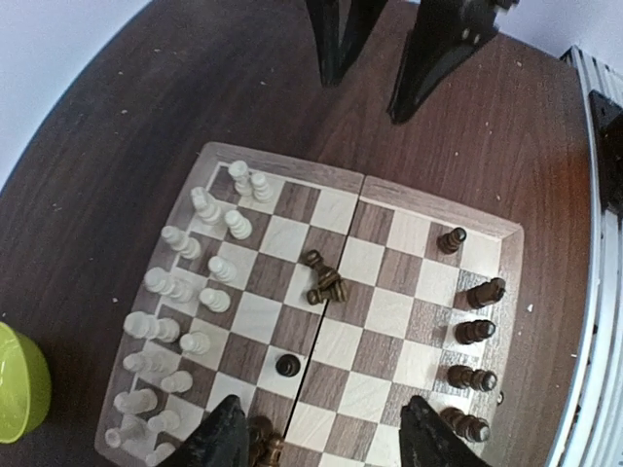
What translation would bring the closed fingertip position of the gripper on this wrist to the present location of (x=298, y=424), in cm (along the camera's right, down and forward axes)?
(-1.6, 6.9, 10.5)

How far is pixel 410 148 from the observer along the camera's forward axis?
0.293 metres

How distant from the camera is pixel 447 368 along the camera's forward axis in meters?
0.208

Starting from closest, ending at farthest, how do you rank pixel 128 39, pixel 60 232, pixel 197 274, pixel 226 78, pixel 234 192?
1. pixel 197 274
2. pixel 234 192
3. pixel 60 232
4. pixel 226 78
5. pixel 128 39

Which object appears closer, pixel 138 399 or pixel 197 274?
pixel 138 399

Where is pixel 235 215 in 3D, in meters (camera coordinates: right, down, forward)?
(-0.059, -0.019, 0.219)

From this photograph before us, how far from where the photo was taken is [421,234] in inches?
9.42

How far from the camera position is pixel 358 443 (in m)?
0.193

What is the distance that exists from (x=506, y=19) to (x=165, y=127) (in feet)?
1.726

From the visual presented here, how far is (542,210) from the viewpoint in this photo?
0.271m

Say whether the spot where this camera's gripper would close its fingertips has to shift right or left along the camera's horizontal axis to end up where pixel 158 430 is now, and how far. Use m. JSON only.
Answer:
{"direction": "left", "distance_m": 0.110}

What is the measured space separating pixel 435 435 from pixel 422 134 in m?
0.286

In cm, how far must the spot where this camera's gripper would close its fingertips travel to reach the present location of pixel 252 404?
13.3

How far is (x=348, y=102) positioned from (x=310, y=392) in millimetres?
268

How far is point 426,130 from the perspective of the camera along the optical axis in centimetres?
30.0

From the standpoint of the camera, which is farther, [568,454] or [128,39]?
[128,39]

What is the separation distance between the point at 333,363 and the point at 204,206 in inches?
5.46

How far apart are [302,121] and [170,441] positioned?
301 millimetres

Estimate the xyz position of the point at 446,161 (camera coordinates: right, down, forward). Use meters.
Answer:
(0.119, -0.077, 0.288)

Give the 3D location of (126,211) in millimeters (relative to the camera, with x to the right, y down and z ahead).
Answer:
(-189, -31, 280)

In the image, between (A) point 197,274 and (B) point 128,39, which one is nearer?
(A) point 197,274

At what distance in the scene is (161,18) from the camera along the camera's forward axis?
15.34 inches

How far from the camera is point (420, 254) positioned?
234 mm

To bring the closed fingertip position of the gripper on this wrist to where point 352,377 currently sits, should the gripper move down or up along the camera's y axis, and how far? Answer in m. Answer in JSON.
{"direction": "down", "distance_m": 0.038}

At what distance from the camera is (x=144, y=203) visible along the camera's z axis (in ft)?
0.926

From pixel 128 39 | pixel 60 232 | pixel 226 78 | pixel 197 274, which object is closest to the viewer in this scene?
pixel 197 274

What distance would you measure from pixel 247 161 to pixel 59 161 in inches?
10.47
